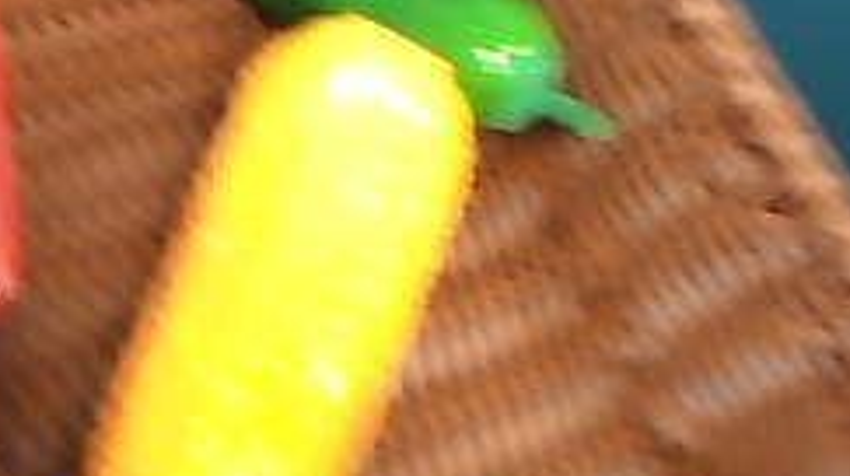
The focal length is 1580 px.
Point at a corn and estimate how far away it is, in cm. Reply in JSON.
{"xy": [243, 414], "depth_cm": 27.5}
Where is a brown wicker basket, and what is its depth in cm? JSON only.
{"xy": [683, 474], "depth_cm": 33.9}
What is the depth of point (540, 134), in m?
0.358
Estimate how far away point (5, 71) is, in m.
0.338
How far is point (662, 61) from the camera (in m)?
0.338
